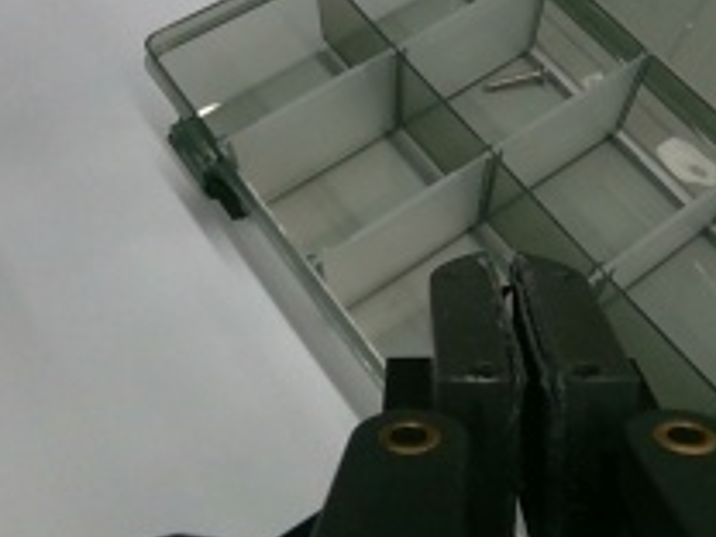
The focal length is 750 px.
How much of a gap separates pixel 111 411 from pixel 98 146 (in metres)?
0.10

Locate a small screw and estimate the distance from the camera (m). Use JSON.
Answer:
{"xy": [511, 80], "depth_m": 0.277}

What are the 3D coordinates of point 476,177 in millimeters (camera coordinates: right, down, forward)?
(36, -27, 221)

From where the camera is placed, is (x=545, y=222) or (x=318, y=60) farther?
(x=318, y=60)

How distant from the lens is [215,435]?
0.748 feet

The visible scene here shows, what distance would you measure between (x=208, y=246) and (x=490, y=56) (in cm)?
12.1

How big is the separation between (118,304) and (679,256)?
0.605 feet

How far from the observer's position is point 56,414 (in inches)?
9.20

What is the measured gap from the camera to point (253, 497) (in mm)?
219

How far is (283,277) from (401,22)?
0.12m

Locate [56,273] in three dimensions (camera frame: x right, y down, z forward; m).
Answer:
(-0.097, 0.002, 0.255)

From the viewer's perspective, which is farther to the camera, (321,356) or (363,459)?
(321,356)

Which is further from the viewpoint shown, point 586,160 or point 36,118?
point 36,118

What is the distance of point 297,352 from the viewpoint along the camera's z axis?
23.8cm

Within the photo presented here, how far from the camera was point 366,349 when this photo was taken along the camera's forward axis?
0.20 m

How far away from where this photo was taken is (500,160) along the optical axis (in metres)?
0.22

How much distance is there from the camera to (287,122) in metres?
0.23

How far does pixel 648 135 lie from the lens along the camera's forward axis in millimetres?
262
